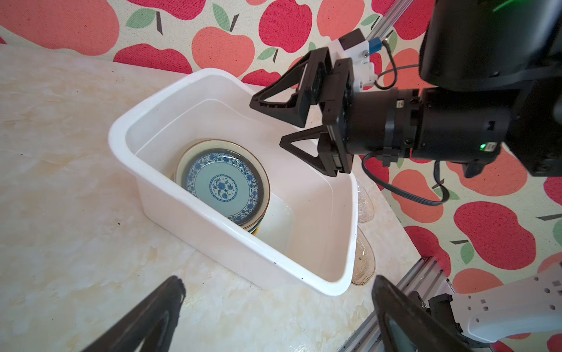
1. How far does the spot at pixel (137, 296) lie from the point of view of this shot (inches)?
Approx. 11.0 in.
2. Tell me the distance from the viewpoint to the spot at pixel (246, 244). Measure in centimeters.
Approx. 21.5 cm.
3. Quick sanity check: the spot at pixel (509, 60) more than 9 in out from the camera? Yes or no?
No.
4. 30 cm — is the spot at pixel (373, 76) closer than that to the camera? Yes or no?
Yes.
